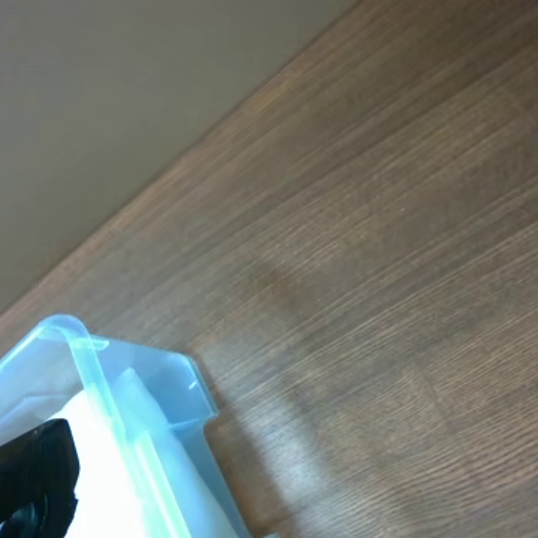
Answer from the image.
How much do the fingers need to go left or right to get in line with the container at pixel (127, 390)? A rough figure will do.
13 cm left
What depth does the camera see the container at? A rough figure will do.
31 cm
